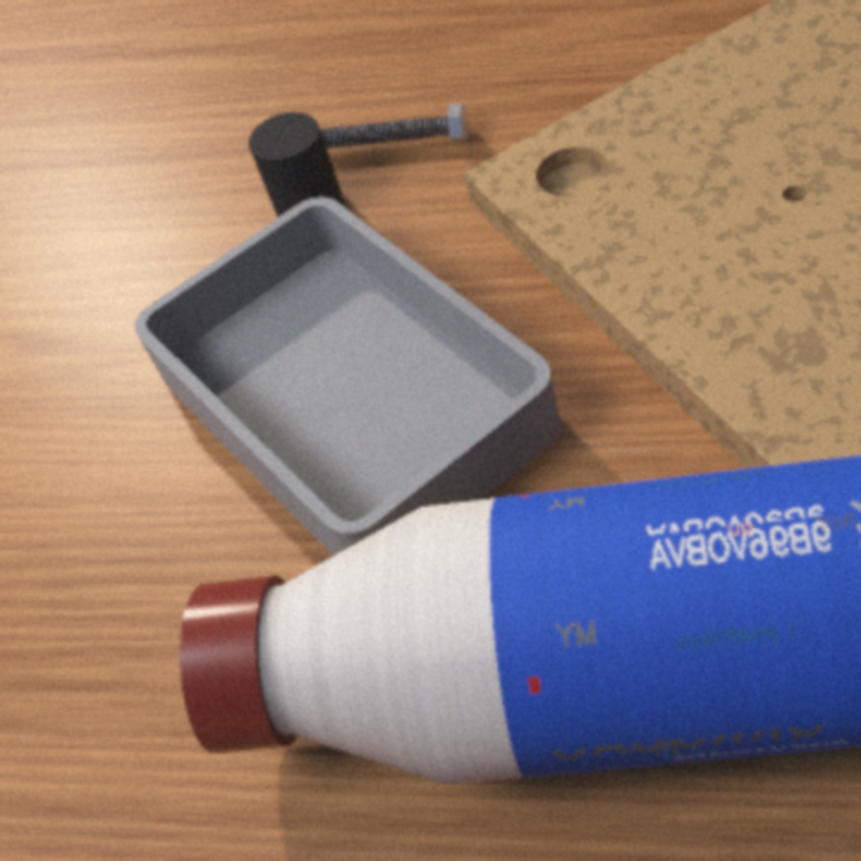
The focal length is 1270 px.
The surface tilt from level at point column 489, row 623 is 23 degrees.
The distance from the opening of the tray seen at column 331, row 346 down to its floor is 1.5 cm.
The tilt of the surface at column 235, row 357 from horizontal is 0 degrees.
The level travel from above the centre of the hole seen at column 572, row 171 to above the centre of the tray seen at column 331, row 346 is 7.8 cm.
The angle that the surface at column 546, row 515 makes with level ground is 24 degrees.
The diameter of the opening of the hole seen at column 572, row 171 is 1.8 cm.
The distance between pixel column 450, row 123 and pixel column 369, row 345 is 7.3 cm.
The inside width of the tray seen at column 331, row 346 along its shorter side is 5.2 cm.
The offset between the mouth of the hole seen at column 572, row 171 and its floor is 0.6 cm.
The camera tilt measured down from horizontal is 50 degrees.
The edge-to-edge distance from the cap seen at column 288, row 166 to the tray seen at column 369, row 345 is 1.0 cm.
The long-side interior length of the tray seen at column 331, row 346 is 8.3 cm.
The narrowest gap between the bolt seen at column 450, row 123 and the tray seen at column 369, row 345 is 3.5 cm.
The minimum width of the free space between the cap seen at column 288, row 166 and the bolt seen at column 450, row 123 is 1.0 cm.
